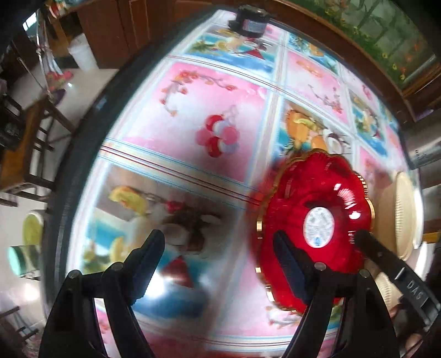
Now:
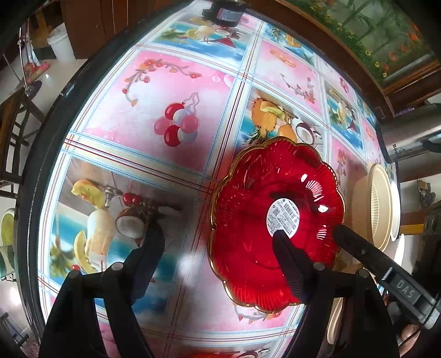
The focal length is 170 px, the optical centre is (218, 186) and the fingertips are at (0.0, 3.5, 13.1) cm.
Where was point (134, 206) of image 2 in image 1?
[177, 213]
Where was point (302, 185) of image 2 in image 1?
[335, 194]
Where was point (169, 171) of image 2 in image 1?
[211, 181]
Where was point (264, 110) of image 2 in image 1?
[297, 121]
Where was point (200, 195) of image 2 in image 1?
[242, 204]
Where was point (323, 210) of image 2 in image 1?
[354, 218]
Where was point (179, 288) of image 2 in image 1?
[217, 294]
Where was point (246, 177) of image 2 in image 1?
[289, 188]
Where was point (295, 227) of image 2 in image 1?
[329, 234]
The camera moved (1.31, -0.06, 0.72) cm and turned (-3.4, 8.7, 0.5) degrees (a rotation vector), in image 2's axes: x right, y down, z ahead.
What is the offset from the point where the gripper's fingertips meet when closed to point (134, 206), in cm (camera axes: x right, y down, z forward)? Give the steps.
Match in image 1: (177, 213)
Lens distortion: too large to triangulate
Estimated depth: about 12.3 cm
Right of the camera: about -6.7 cm
Down from the camera: about 1.6 cm
From the fingertips = (right, down, depth) - fingertips = (-6.7, 1.6, 12.3) - (0.0, 3.5, 13.1) = (-6.7, -1.9, -0.8) cm
Between the fingers? no
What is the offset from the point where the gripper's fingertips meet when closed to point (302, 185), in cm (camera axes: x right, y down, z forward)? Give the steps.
Match in image 1: (335, 194)
Lens distortion: too large to triangulate
Estimated depth: about 16.5 cm
Right of the camera: about 8.9 cm
Down from the camera: about -0.1 cm
From the fingertips = (right, down, depth) - fingertips = (8.9, -0.1, 16.5) - (0.0, 3.5, 13.1) = (8.9, -3.6, 3.4) cm
Between the fingers? no
